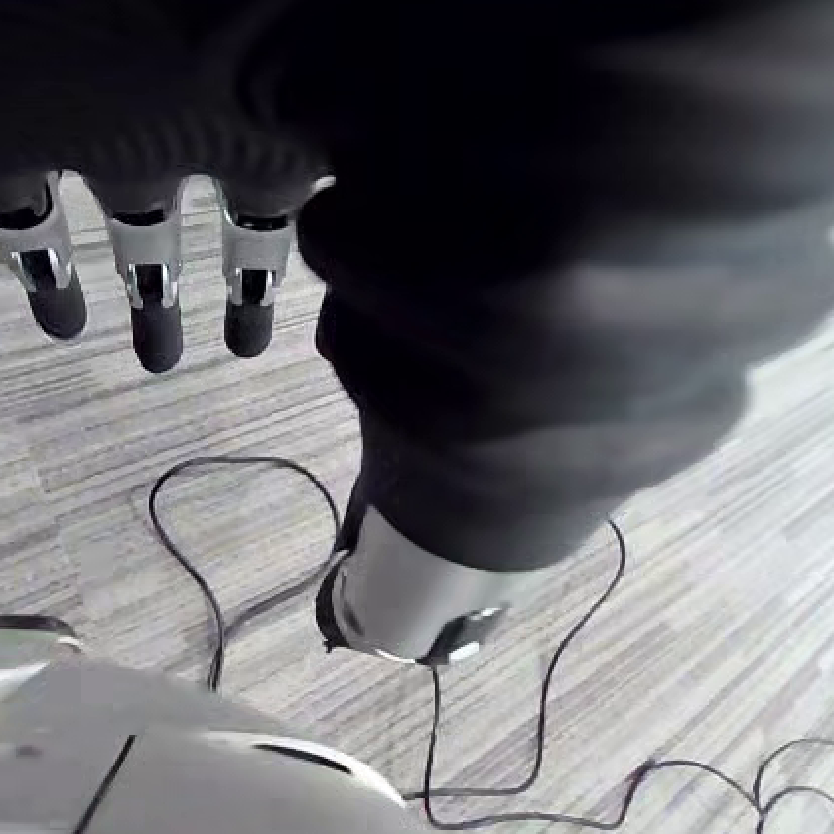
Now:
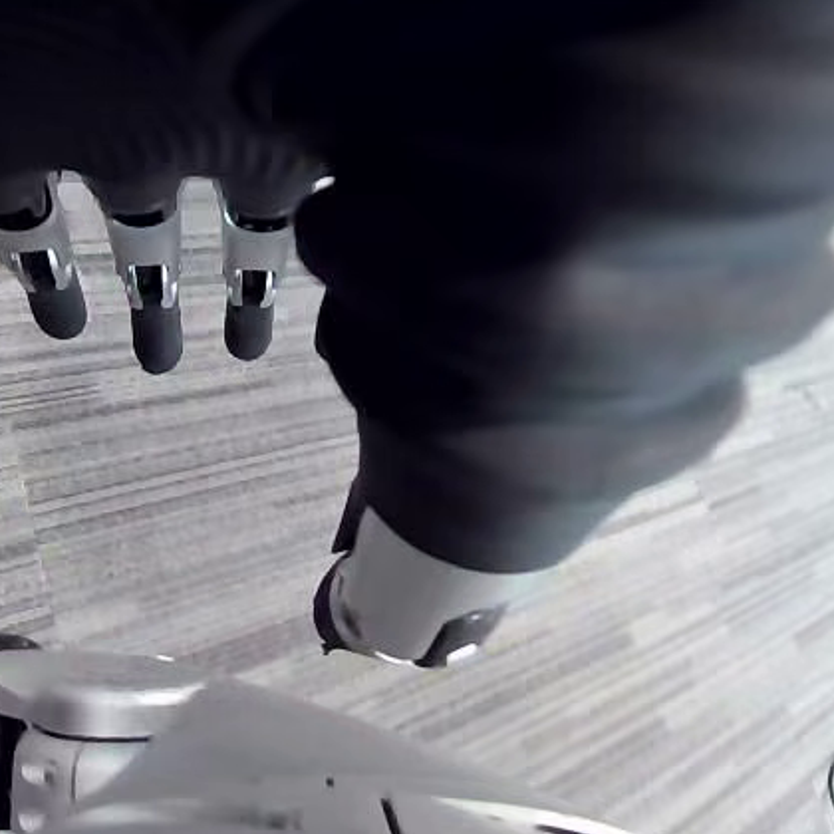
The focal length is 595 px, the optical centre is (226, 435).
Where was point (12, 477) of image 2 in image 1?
[25, 469]
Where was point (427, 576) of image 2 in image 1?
on the gripper
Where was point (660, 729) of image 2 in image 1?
[667, 635]
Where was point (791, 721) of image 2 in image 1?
[789, 615]
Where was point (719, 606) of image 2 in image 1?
[708, 515]
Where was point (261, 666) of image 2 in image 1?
[285, 620]
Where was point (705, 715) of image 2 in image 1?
[708, 618]
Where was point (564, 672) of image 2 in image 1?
[571, 592]
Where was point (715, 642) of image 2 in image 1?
[708, 548]
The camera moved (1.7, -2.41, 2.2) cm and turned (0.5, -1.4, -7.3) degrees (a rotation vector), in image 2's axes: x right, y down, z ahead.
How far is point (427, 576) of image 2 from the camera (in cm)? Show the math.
Match in image 1: it moves with the camera, so can't triangulate
Estimated depth ~ 9.6 cm
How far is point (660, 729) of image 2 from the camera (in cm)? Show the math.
Match in image 1: (667, 635)
Lens distortion: small
Without the rotation = (667, 635) rotated by (-0.5, 1.4, 7.3) degrees = (661, 701)
Shift in y = 701 - 729 = -28 px
Pixels from centre = 701 - 435 = 266 px
Depth = (focal length * move down - pixels from centre * move ahead) / shift = (595 * (-2.41) - 266 * 2.2) / (-28) = (-1433.95 - 585.2) / (-28) = -2019.15 / (-28) = 72.1 cm
